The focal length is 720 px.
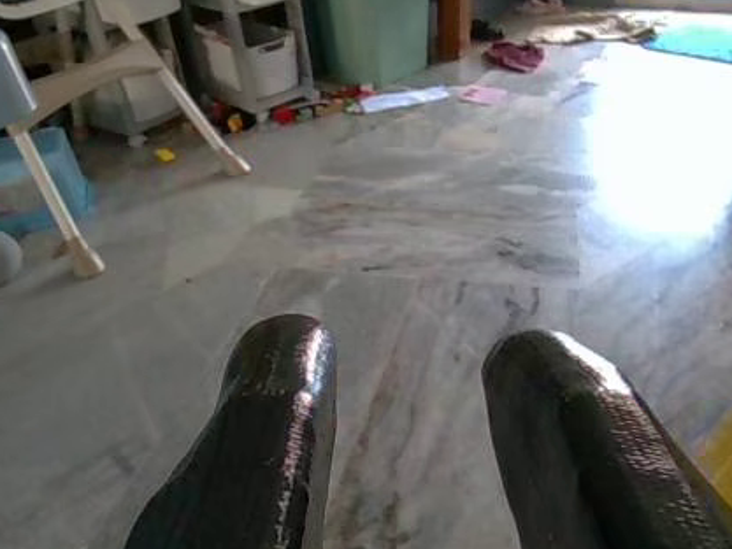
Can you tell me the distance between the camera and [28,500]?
1.037 m

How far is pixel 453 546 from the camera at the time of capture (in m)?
0.928

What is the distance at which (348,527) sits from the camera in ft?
3.157

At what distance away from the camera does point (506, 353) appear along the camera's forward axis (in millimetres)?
92

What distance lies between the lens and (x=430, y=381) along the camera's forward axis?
1192 millimetres

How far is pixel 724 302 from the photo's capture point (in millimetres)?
1315

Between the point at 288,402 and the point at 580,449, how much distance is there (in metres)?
0.030

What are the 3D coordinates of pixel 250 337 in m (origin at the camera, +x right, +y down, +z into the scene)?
(-0.015, 0.008, 0.094)

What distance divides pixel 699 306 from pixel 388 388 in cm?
60.7

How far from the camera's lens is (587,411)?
74 millimetres

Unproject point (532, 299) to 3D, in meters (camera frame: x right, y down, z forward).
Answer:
(0.319, 0.048, 1.361)

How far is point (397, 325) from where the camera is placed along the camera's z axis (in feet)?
4.334

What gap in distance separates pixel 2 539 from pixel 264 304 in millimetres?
609

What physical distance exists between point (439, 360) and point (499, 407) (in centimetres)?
115.4

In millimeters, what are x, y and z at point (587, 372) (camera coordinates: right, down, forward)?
(25, 11, 79)

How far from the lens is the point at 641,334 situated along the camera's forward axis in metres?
1.257
